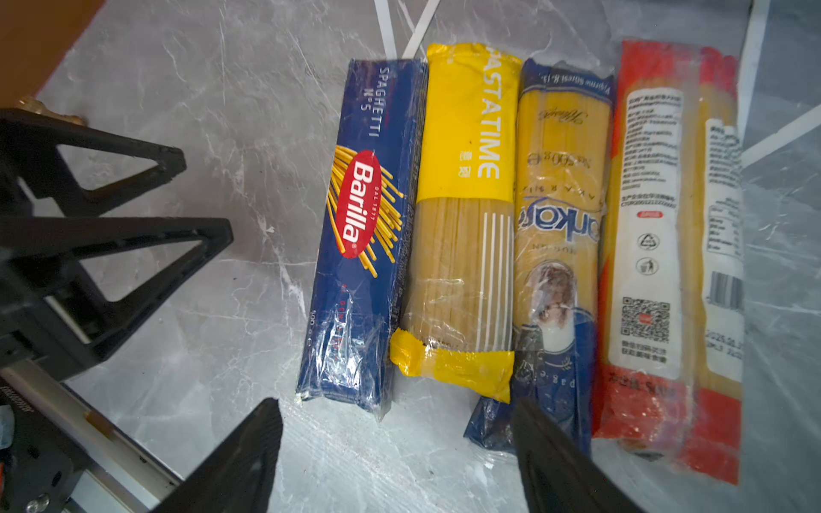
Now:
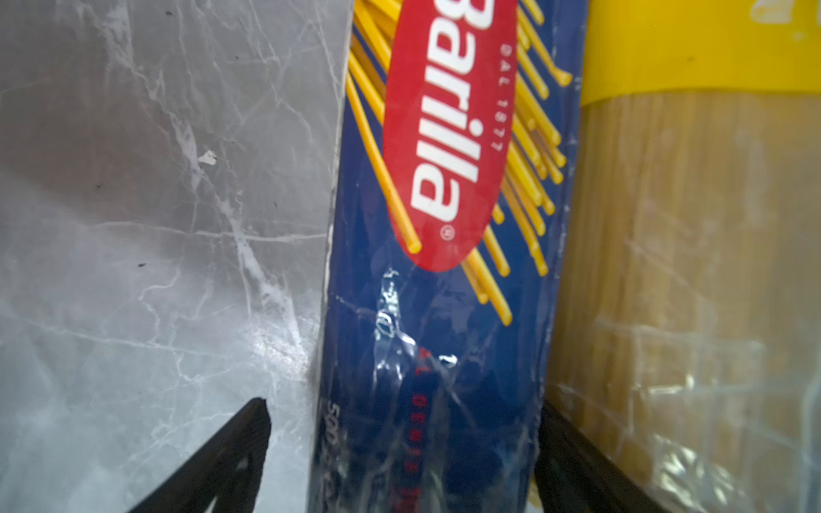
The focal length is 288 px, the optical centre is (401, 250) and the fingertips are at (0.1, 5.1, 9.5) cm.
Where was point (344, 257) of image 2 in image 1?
[321, 258]
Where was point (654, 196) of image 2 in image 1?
[431, 233]
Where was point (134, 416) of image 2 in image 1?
[220, 354]
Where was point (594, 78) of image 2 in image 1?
[418, 194]
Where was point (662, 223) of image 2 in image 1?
[433, 242]
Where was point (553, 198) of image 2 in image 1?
[396, 235]
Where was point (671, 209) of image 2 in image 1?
[436, 237]
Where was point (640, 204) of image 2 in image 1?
[427, 237]
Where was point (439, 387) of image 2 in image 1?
[349, 298]
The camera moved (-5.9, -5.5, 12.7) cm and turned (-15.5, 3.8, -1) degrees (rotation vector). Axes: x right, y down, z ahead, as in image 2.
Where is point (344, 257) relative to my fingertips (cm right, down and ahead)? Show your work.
Same point in image 1: (321, 258)
Lens distortion: small
Without the rotation = (321, 258) rotated by (15.5, -3.8, 1) degrees = (298, 176)
Shift in y = 176 − 257 = -81 px
Pixels from centre = 176 − 250 = -74 px
Depth = (focal length × move down − pixels from centre × move ahead) ÷ shift = (288 × (-5.5) − (-74) × 12.7) ÷ (-81) = (-1584 − (-939.8)) ÷ (-81) = -644.2 ÷ (-81) = 8.0 cm
Right of the camera = (x − centre x) × depth ÷ focal length = (344 − 401) × 8.0 ÷ 288 = -1.6 cm
Down from the camera = (y − centre y) × depth ÷ focal length = (257 − 250) × 8.0 ÷ 288 = 0.2 cm
From the fingertips = (right, down, depth) − fingertips = (-1.6, 0.2, 8.0) − (0.1, 5.1, 9.5) = (-1.7, -4.9, -1.5) cm
Would closing now pinch that exact spot? no
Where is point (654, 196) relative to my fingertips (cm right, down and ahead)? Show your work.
Same point in image 1: (431, 233)
Lens distortion: small
Without the rotation = (431, 233) rotated by (15.5, -3.8, 1) degrees = (414, 152)
Shift in x = 414 − 654 = -240 px
Pixels from centre = 414 − 401 = 13 px
Depth = (focal length × move right − pixels from centre × move ahead) ÷ shift = (288 × (-5.9) − 13 × 12.7) ÷ (-240) = (-1699.2 − 165.1) ÷ (-240) = -1864.3 ÷ (-240) = 7.8 cm
Right of the camera = (x − centre x) × depth ÷ focal length = (654 − 401) × 7.8 ÷ 288 = 6.9 cm
Down from the camera = (y − centre y) × depth ÷ focal length = (196 − 250) × 7.8 ÷ 288 = -1.5 cm
From the fingertips = (right, down, depth) − fingertips = (6.9, -1.5, 7.8) − (0.1, 5.1, 9.5) = (6.8, -6.6, -1.7) cm
Would closing now pinch that exact spot? no
